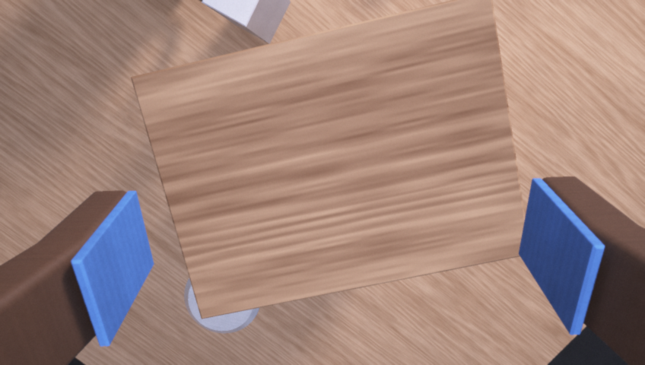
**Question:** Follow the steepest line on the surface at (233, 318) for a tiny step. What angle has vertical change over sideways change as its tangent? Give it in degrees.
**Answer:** 0°

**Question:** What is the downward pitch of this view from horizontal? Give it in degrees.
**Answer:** 79°

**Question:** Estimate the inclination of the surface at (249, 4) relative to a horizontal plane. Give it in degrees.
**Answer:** 1°

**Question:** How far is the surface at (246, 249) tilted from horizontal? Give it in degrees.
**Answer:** 0°

